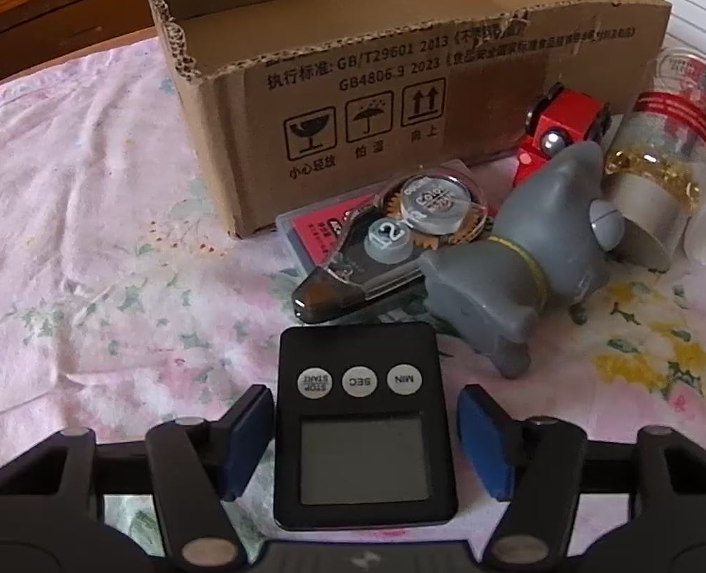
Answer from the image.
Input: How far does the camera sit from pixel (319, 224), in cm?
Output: 20.3 cm
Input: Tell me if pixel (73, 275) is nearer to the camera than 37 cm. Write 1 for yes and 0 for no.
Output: 1
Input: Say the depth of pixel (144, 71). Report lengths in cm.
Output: 32.0 cm
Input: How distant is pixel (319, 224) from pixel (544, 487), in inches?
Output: 5.8 in
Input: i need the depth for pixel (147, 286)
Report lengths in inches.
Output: 7.7 in
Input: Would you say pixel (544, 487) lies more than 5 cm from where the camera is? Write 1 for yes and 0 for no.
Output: 1
